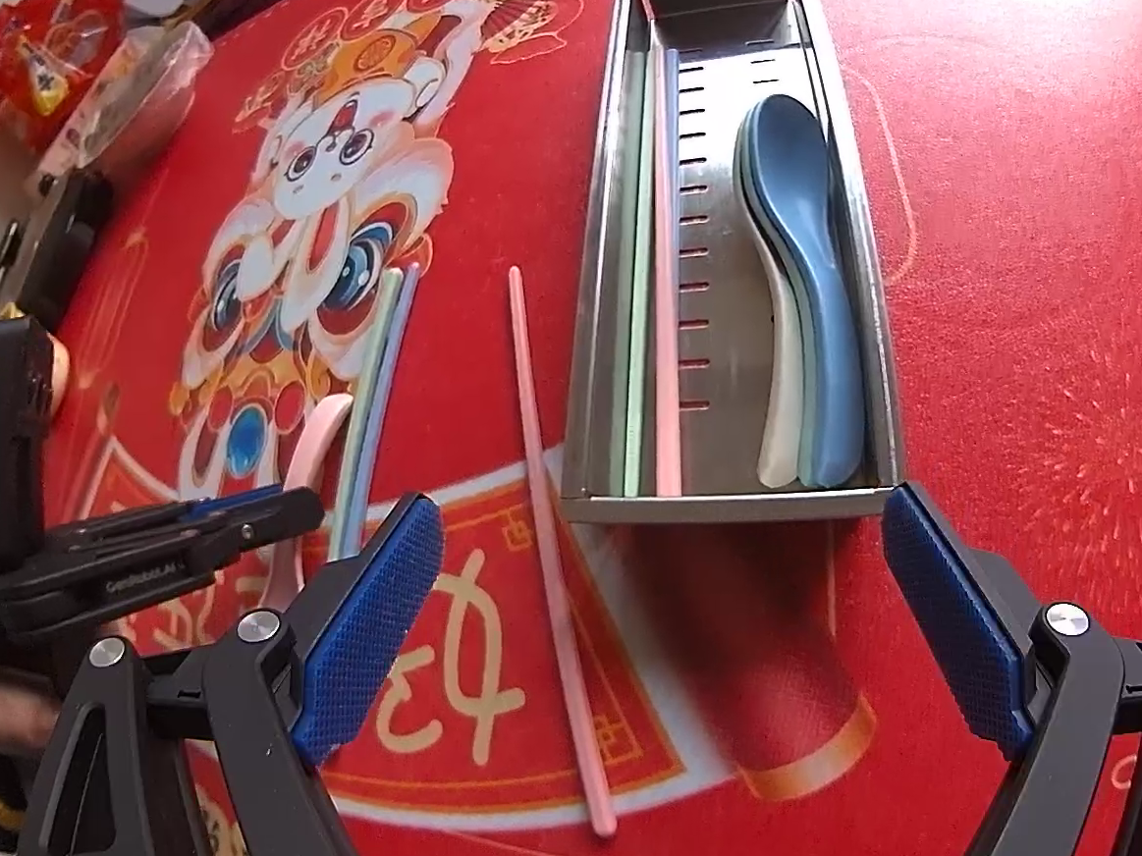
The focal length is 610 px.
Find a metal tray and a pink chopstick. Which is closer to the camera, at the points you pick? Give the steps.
Metal tray: at (740, 19), depth ≈ 29.8 cm
Pink chopstick: at (598, 798), depth ≈ 15.8 cm
Depths: 15.8 < 29.8
Closer: pink chopstick
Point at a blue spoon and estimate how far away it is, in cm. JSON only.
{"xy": [784, 165], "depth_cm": 21.6}
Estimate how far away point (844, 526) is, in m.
0.185
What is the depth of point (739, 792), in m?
0.155
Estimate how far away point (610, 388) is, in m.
0.197
